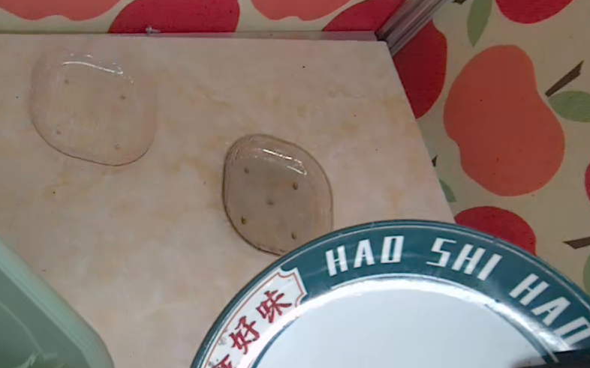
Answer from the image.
* **real distance point (425,58) to point (567,91):** 0.201 m.
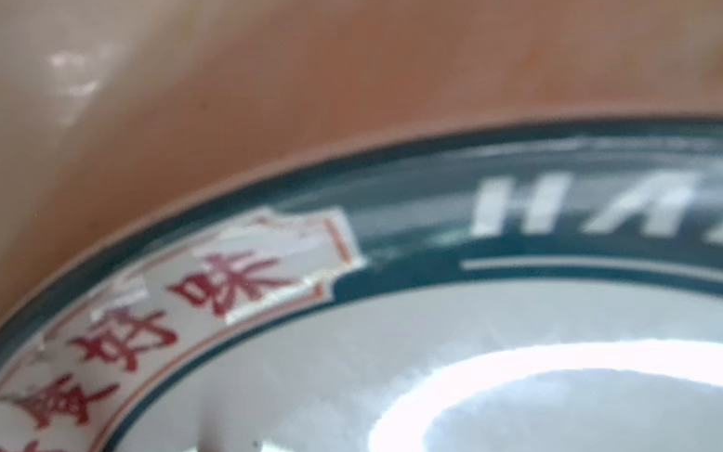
* **real distance point (190,238) to point (27,437):** 0.039 m.
